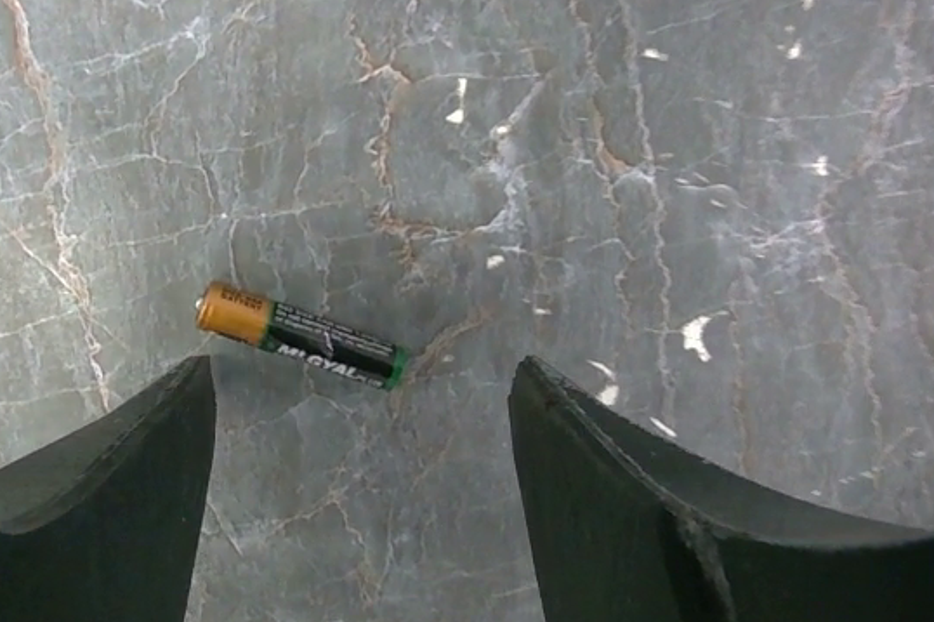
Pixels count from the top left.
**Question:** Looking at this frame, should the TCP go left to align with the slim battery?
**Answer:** yes

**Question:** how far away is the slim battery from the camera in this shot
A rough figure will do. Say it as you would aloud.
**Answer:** six inches

